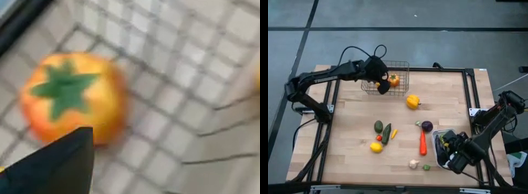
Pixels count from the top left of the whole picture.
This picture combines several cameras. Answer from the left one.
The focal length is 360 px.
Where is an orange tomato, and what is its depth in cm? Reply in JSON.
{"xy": [72, 96], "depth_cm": 25.7}
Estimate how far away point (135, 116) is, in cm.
32.1
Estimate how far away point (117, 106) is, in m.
0.267
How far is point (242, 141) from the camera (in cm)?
31.7
